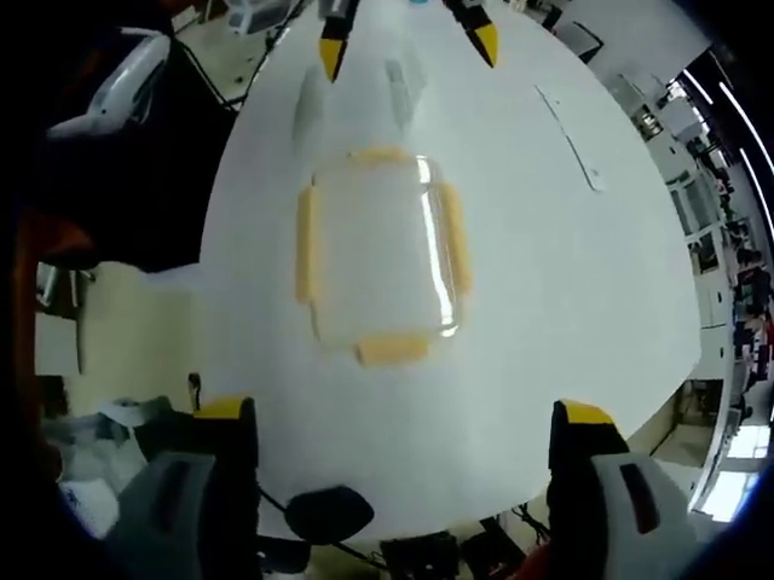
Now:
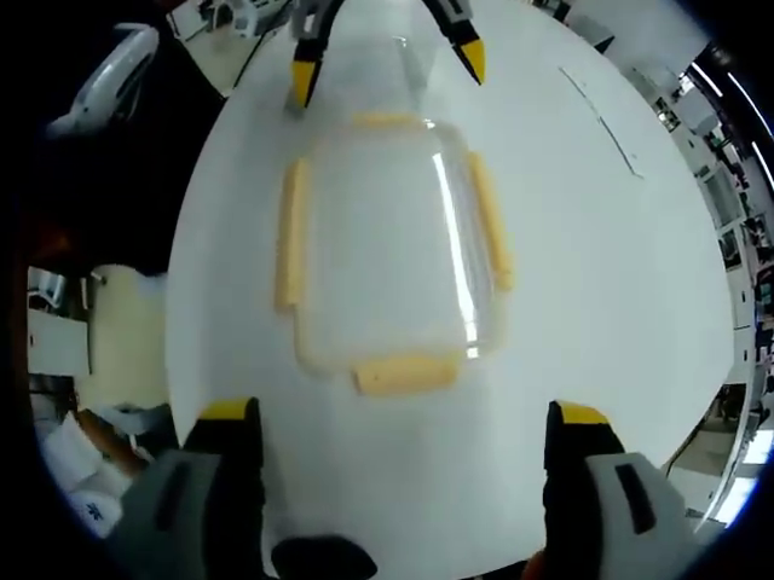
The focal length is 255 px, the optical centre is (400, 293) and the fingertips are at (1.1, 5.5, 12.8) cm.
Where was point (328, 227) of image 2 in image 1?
[336, 241]
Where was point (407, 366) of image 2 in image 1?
[394, 343]
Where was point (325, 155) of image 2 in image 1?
[330, 184]
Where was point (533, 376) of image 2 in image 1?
[493, 357]
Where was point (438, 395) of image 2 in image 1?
[416, 365]
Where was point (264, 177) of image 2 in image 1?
[278, 192]
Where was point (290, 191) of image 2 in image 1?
[306, 209]
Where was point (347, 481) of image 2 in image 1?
[352, 433]
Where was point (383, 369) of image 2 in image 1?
[377, 346]
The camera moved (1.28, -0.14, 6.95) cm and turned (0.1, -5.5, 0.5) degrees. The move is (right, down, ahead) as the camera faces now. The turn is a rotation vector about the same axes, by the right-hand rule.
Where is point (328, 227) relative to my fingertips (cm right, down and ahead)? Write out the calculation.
In image 1: (336, 241)
Lens distortion: small
Corrected for the turn = (336, 241) rotated by (-0.1, 5.5, -0.5) degrees = (361, 243)
Disparity in x = 361 - 328 = 33 px
Pixels from centre = 361 - 400 = -39 px
Depth = (focal length × move right - pixels from centre × move ahead) / disparity = (255 × 1.28 - (-39) × 6.95) / 33 = (326.4 - (-271.05)) / 33 = 597.45 / 33 = 18.1 cm
Right of the camera ≈ -5.4 cm
Down from the camera ≈ -4.9 cm
Offset = (right, down, depth) - fingertips = (-5.4, -4.9, 18.1) - (1.1, 5.5, 12.8) = (-6.5, -10.4, 5.3) cm
If I closed now, would that point be between the fingertips? no
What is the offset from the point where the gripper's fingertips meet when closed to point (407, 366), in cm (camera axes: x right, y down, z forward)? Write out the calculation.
In image 1: (394, 343)
Lens distortion: too large to triangulate
Depth ≈ 16.1 cm
Right of the camera = (x - centre x) × depth / focal length = (407 - 400) × 16.1 / 255 = 0.4 cm
Down from the camera = (y - centre y) × depth / focal length = (366 - 293) × 16.1 / 255 = 4.6 cm
Offset = (right, down, depth) - fingertips = (0.4, 4.6, 16.1) - (1.1, 5.5, 12.8) = (-0.7, -0.9, 3.3) cm
If I closed now, would that point be between the fingertips? no
